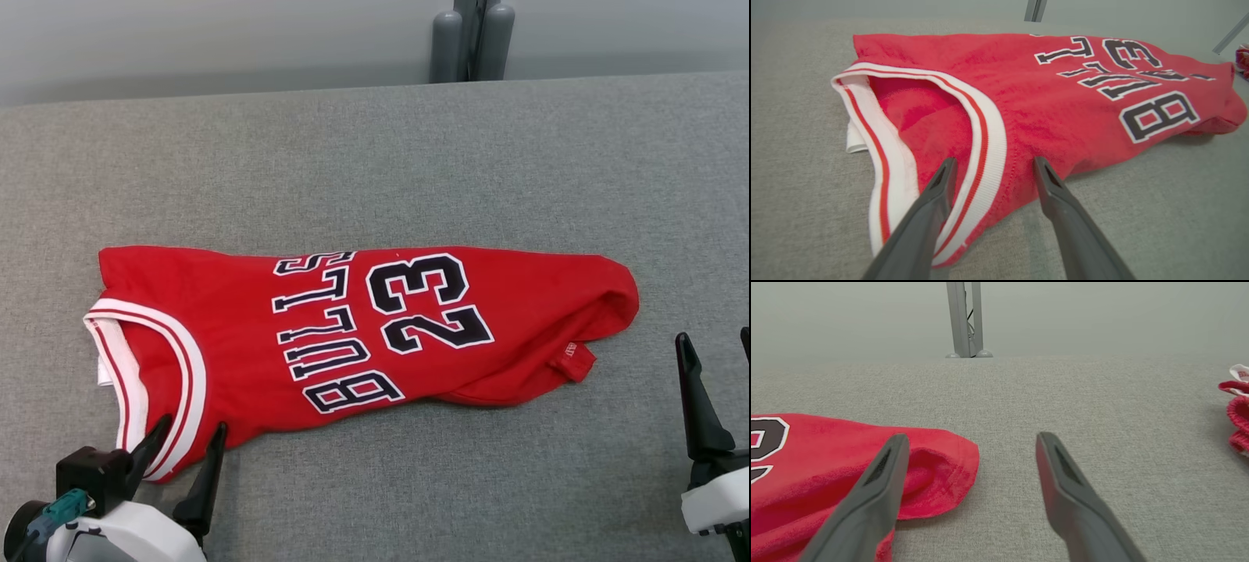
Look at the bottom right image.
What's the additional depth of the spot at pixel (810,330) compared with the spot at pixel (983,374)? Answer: about 30.3 cm
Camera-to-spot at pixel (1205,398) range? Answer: about 32.6 cm
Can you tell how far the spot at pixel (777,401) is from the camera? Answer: about 32.4 cm
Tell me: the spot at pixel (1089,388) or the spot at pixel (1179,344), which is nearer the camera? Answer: the spot at pixel (1089,388)
